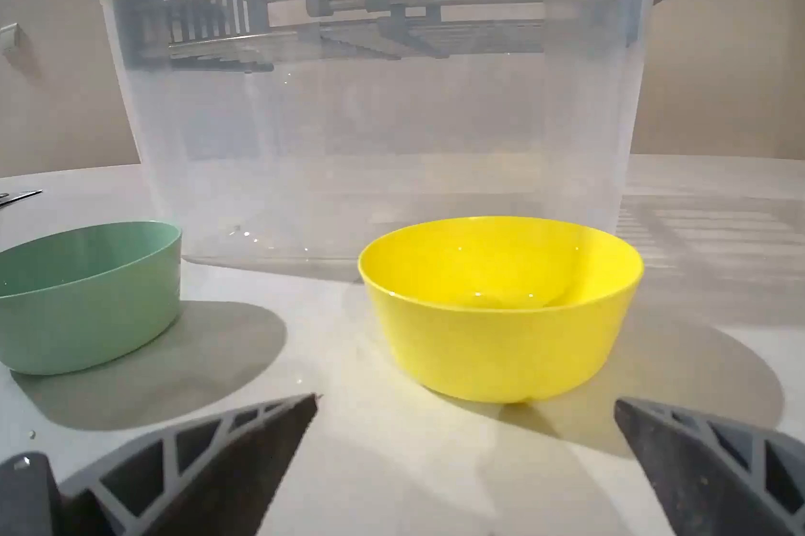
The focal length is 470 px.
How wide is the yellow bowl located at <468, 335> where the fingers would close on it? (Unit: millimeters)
I'd put it at 92 millimeters.
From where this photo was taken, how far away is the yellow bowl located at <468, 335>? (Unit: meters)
Looks like 0.153 meters.
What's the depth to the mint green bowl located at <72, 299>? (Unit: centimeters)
Somewhere near 17.5 centimeters.
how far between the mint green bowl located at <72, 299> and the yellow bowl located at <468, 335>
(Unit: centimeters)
16.9 centimeters
